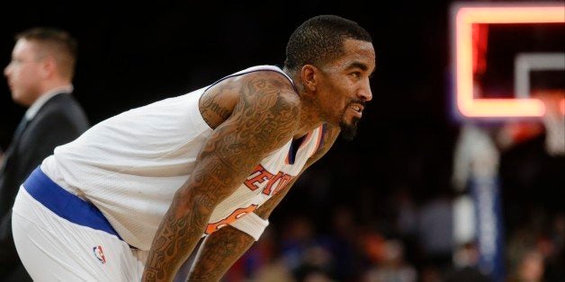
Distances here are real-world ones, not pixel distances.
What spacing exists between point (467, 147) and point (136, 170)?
16495mm

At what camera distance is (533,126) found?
76.8 feet

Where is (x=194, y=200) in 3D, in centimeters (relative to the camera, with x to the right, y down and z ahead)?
(-28, 19, 640)

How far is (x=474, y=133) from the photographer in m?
23.0

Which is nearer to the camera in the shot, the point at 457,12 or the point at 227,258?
the point at 227,258

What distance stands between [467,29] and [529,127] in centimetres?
524

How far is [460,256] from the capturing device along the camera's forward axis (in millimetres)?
19516

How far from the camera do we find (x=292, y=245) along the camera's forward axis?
21531 millimetres

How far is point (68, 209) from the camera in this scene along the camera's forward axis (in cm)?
709

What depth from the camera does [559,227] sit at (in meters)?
22.4

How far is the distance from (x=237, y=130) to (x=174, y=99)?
846 millimetres

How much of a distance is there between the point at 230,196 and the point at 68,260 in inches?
24.5

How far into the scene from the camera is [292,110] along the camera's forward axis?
6.55 meters

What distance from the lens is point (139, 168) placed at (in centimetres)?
699

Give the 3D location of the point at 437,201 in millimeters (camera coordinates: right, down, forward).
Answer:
(1769, 692, 22531)

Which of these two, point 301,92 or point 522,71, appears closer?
point 301,92

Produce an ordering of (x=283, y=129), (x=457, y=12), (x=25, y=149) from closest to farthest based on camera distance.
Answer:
(x=283, y=129) → (x=25, y=149) → (x=457, y=12)

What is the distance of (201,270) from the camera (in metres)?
7.89

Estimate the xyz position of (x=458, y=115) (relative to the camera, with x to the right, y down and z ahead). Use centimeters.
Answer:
(167, -24, 1873)

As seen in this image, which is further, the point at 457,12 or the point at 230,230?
the point at 457,12

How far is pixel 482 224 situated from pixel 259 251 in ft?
7.73

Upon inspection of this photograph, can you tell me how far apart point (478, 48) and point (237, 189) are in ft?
40.2

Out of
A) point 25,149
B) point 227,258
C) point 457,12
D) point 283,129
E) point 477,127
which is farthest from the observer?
point 477,127
